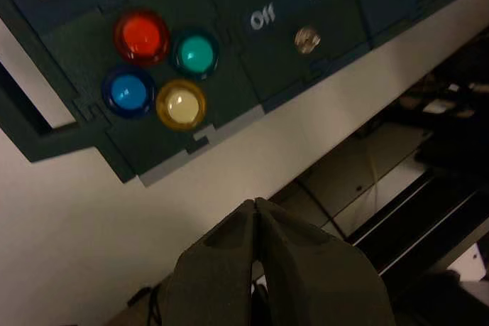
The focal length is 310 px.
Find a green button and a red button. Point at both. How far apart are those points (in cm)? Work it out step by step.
Green button: at (196, 52), depth ~ 18.3 cm
Red button: at (142, 37), depth ~ 17.1 cm
Difference in the image plane ~ 2.9 cm
Depth difference = 18.3 - 17.1 = 1.2 cm
Total distance = sqrt(difference in the image plane**2 + depth difference**2) = sqrt(2.9**2 + 1.2**2) = 3.1 cm
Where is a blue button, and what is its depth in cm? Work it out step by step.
Pixel: (128, 88)
Edge pixels: (111, 92), (147, 92)
Span in pixels = 147 - 111 = 36 px
Real span ~ 2.0 cm
Distance from the camera = focal length * real span / span in pixels = 310 * 2.0 / 36 = 17.2 cm
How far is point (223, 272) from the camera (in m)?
0.07
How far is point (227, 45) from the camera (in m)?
0.20
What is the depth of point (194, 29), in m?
0.18
